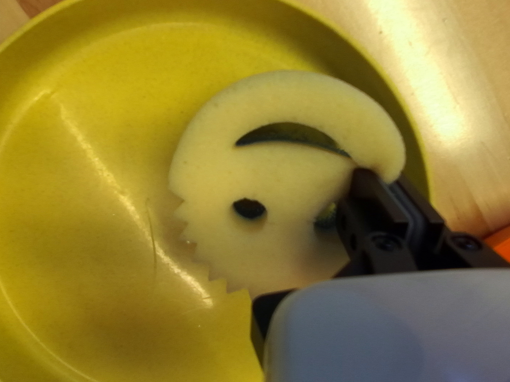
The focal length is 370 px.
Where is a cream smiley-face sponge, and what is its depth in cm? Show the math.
Pixel: (282, 169)
Endpoints: (215, 277), (337, 78)
Span in pixels = sqrt((337 - 215)**2 + (277 - 78)**2) = 233 px
Real span ~ 10.0 cm
Depth = focal length * real span / span in pixels = 370 * 10.0 / 233 = 15.9 cm
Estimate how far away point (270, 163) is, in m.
0.148
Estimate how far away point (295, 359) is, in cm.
6.5
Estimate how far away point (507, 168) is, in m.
0.211
